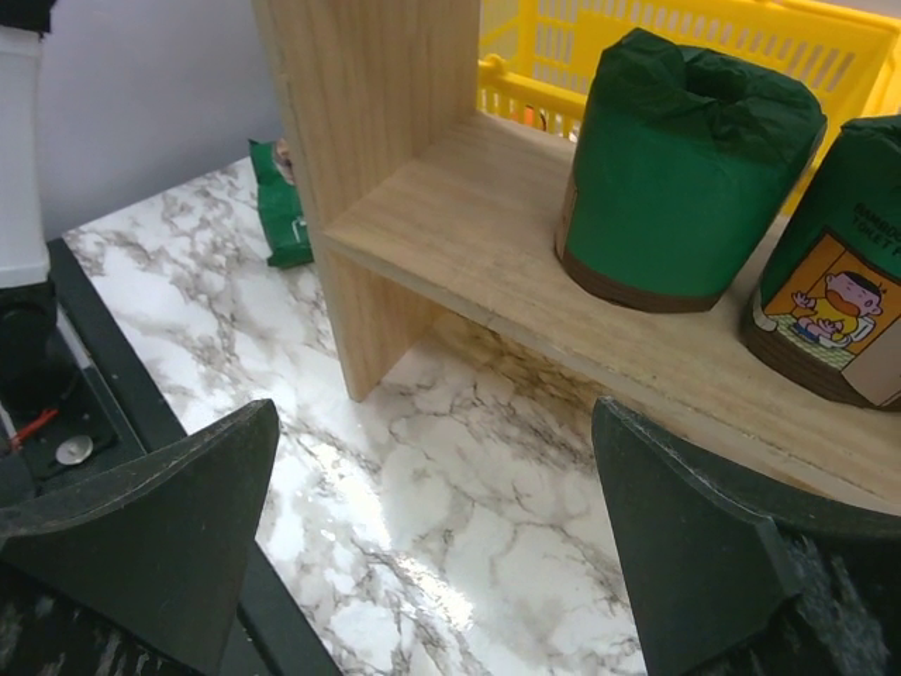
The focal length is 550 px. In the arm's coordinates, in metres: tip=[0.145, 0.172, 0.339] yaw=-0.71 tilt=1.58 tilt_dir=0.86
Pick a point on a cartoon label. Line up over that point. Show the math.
Cartoon label: at (843, 266)
Going straight down, the gripper lands at: (442, 664)
Gap right in the picture ≈ 0.184 m
Gap up in the picture ≈ 0.102 m
Picture right, in the arm's axes = (cos(yaw), sin(yaw)) = (cos(-0.71), sin(-0.71)) = (0.758, -0.652)
Picture up, in the arm's axes = (-sin(yaw), cos(yaw)) = (0.652, 0.758)
Move = gap right * picture right + gap up * picture up = 0.184 * (0.758, -0.652) + 0.102 * (0.652, 0.758) = (0.206, -0.043) m
Target = tip + move = (0.145, 0.172) + (0.206, -0.043) = (0.351, 0.129) m
Distance to move = sqrt(0.206^2 + (-0.043)^2) = 0.210 m
Already lined up (within 0.02 m)? 0.210 >= 0.02, so no
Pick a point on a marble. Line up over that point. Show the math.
Marble: at (434, 414)
Going straight down, the gripper lands at: (442, 664)
Gap right in the picture ≈ -0.009 m
Gap up in the picture ≈ 0.213 m
Picture right, in the arm's axes = (cos(yaw), sin(yaw)) = (cos(-0.71), sin(-0.71)) = (0.758, -0.652)
Picture up, in the arm's axes = (-sin(yaw), cos(yaw)) = (0.652, 0.758)
Move = gap right * picture right + gap up * picture up = -0.009 * (0.758, -0.652) + 0.213 * (0.652, 0.758) = (0.132, 0.167) m
Target = tip + move = (0.145, 0.172) + (0.132, 0.167) = (0.277, 0.339) m
Distance to move = sqrt(0.132^2 + 0.167^2) = 0.213 m
Already lined up (within 0.02 m)? 0.213 >= 0.02, so no
